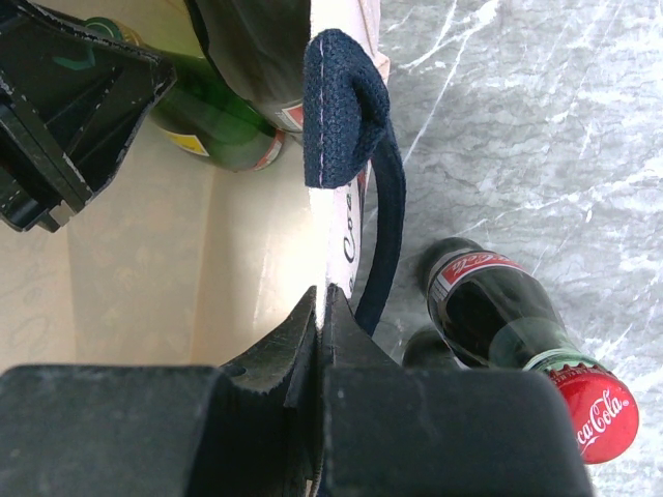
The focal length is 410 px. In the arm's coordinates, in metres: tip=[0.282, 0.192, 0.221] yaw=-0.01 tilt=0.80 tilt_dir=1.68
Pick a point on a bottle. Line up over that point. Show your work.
Bottle: at (491, 311)
Going straight down, the gripper lands at: (367, 247)
Error right in the picture ~ 0.066 m
Error up in the picture ~ -0.011 m
Picture right, in the arm's axes = (cos(yaw), sin(yaw)) = (cos(-0.01), sin(-0.01)) = (1.000, -0.010)
Picture up, in the arm's axes = (-sin(yaw), cos(yaw)) = (0.010, 1.000)
Move = error right * picture right + error up * picture up = 0.066 * (1.000, -0.010) + (-0.011) * (0.010, 1.000) = (0.066, -0.012) m
New position = tip + move = (0.282, 0.192) + (0.066, -0.012) = (0.348, 0.180) m
Distance to move = sqrt(0.066**2 + (-0.012)**2) = 0.067 m
Lined up before moving (within 0.02 m)? 0.067 >= 0.02, so no
